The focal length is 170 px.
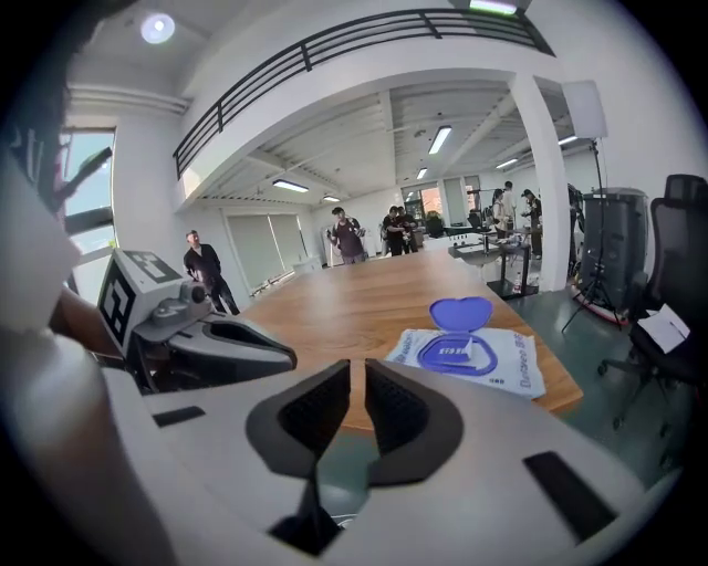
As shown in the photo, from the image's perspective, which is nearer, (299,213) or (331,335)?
(331,335)

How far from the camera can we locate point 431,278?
1.869 feet

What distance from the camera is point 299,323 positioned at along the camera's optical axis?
48.6 centimetres

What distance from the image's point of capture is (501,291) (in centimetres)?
157.9

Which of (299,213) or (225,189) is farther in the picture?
(299,213)

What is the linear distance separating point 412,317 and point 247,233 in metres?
4.84

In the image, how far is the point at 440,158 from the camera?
12.270 ft

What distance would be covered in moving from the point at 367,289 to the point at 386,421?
0.55m

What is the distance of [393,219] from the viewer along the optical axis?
11.217ft

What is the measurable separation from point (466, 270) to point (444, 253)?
31.3 cm

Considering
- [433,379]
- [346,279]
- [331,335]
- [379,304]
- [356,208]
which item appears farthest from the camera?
[356,208]

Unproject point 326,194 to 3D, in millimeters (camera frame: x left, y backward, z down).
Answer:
(888, -4837, -2632)

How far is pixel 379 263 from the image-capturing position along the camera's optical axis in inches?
38.36

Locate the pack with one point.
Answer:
[512,359]

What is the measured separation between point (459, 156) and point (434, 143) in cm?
167.3

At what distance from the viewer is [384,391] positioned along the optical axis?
0.08 m

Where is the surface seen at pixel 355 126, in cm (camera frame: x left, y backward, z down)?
(-0.3, -208.0, -238.1)

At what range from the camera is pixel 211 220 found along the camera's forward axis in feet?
9.79
